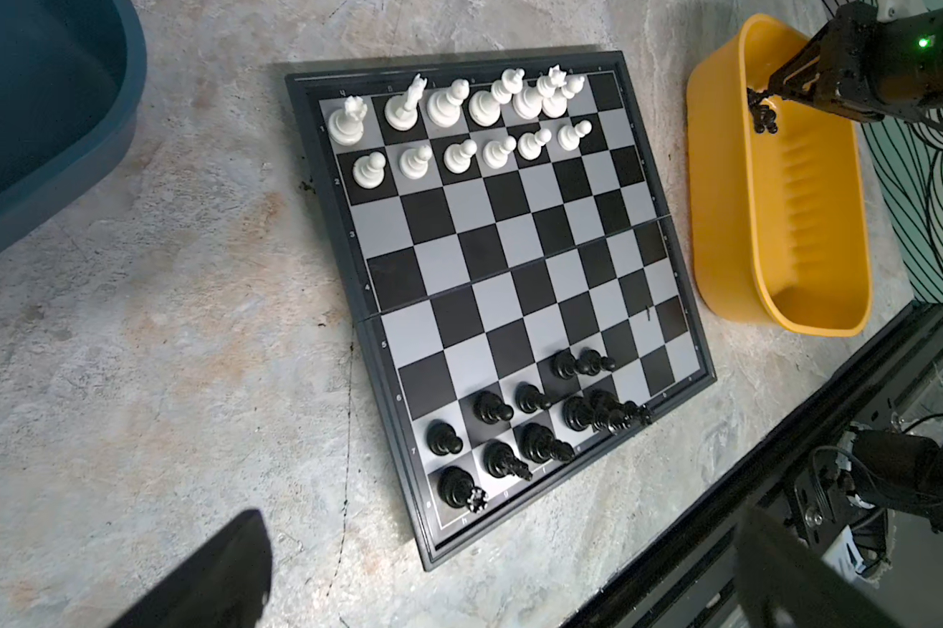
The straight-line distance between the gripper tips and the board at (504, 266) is 8.1 inches.
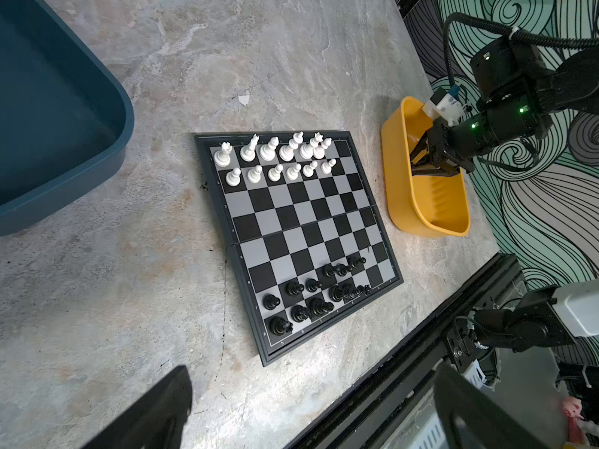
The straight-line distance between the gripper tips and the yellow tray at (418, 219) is 14.2 inches.
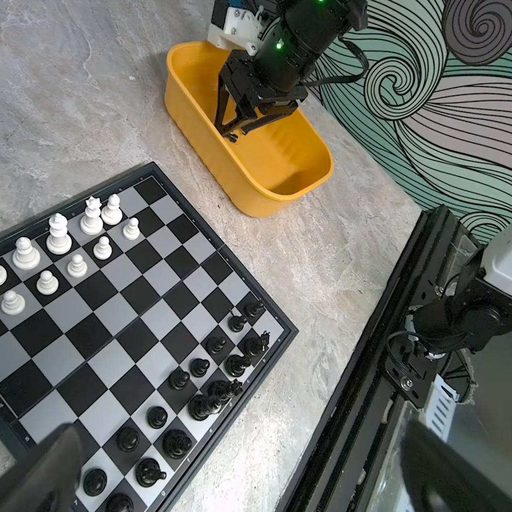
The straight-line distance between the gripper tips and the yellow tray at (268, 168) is 17.3 inches.
